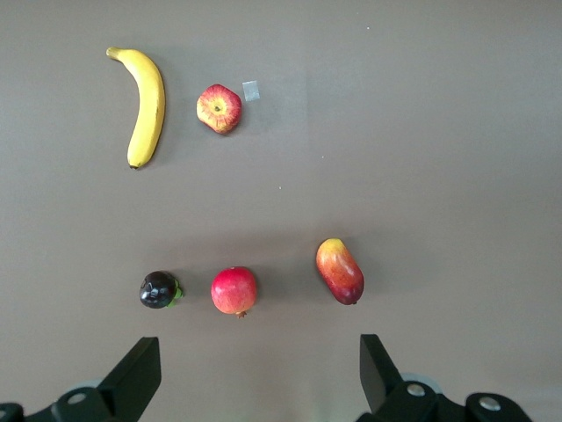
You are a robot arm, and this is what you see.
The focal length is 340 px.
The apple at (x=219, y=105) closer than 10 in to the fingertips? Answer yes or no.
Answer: No.
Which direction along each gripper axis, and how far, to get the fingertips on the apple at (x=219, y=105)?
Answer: Left by 3.4 in; up by 7.7 in; forward by 14.4 in.
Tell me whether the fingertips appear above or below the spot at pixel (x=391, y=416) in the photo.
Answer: Above.
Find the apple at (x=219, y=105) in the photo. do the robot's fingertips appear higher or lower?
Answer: Lower.
